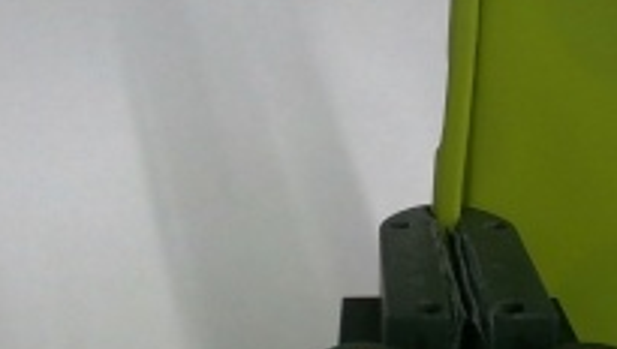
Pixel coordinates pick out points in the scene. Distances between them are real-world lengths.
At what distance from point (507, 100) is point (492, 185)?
0.042 feet

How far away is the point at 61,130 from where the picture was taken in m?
0.19

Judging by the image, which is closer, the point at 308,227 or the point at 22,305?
the point at 22,305

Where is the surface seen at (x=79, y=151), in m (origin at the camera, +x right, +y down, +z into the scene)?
(-0.061, -0.006, 0.186)

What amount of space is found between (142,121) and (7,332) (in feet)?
0.22

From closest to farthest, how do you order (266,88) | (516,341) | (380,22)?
(516,341) → (266,88) → (380,22)

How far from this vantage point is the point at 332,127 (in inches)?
8.63

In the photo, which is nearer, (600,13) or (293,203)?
(600,13)

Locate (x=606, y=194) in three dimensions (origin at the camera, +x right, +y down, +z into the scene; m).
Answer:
(0.045, 0.003, 0.093)

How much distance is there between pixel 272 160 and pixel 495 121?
0.12 m

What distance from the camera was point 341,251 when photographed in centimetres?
19.8

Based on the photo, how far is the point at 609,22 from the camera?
8.9 cm

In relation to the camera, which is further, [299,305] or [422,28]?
[422,28]

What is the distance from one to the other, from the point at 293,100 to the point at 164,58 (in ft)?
0.14

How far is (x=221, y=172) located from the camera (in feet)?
0.65

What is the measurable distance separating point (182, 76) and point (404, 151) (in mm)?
76

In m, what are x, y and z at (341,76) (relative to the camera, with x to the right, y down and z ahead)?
(0.012, -0.034, 0.232)

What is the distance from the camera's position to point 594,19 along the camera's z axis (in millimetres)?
89

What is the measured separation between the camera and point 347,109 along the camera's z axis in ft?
0.74

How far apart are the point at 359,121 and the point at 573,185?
0.13 m

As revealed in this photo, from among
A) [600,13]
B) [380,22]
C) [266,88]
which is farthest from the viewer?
[380,22]

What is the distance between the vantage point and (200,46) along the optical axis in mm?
217

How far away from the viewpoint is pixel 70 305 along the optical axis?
166mm
